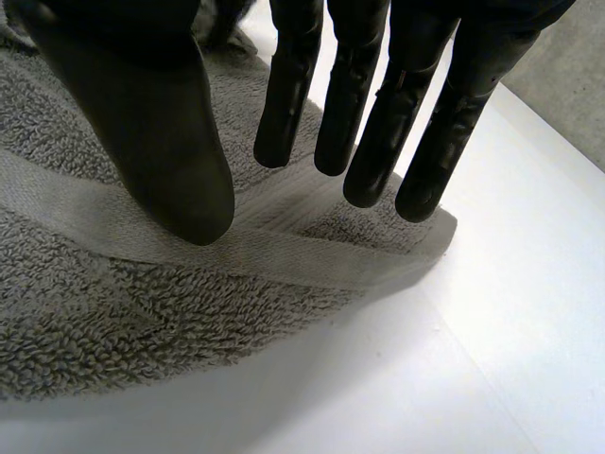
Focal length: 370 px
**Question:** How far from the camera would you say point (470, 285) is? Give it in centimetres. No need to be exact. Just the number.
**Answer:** 23

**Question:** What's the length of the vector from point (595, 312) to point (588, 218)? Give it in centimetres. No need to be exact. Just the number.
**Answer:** 19

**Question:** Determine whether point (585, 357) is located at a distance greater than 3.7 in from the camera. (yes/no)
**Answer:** yes

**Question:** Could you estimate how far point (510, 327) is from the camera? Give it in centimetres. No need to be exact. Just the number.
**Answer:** 22

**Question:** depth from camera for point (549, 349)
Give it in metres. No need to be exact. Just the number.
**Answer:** 0.23

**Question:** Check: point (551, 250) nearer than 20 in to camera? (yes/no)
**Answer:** yes

